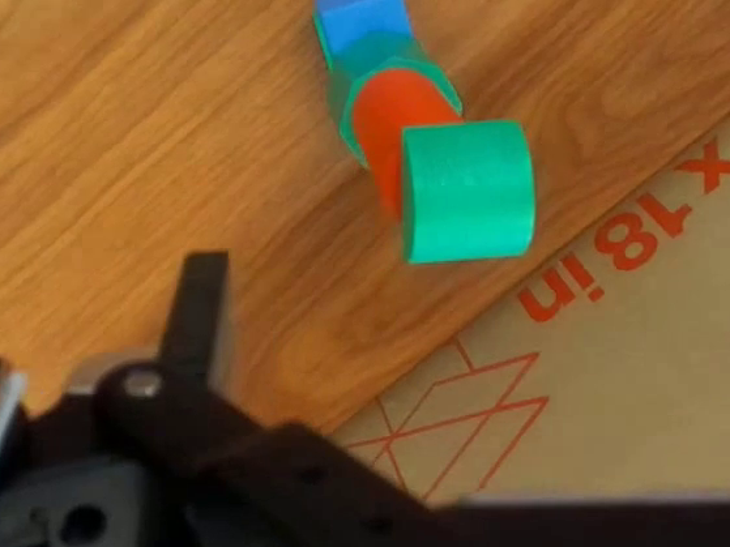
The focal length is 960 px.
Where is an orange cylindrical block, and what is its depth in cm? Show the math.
Pixel: (400, 101)
Opposite edges: (369, 170), (426, 78)
Size in the image = √((426 - 369)² + (170 - 78)²) = 108 px
Actual size ≈ 3.2 cm
Distance from the camera = focal length × actual size / size in the image = 960 × 3.2 / 108 = 28.4 cm
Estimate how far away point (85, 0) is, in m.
0.36
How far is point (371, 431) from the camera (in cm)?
43.8
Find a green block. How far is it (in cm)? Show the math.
Pixel: (469, 176)
Opposite edges: (462, 123), (472, 259)
Size in the image = √((472 - 462)² + (259 - 123)²) = 136 px
Actual size ≈ 3.3 cm
Distance from the camera = focal length × actual size / size in the image = 960 × 3.3 / 136 = 23.3 cm
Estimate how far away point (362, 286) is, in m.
0.42
